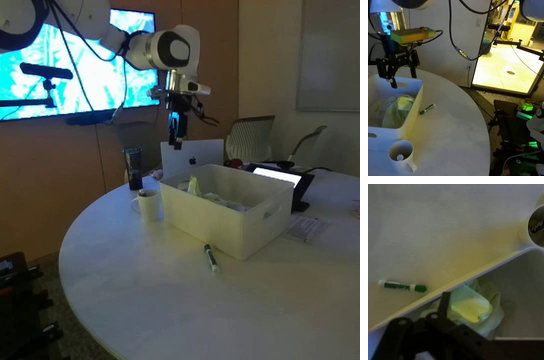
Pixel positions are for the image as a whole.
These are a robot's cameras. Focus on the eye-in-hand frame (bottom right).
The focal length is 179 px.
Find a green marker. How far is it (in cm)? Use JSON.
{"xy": [400, 285], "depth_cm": 45.9}
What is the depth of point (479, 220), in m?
0.438
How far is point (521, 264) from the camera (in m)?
0.443
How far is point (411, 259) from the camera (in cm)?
45.6
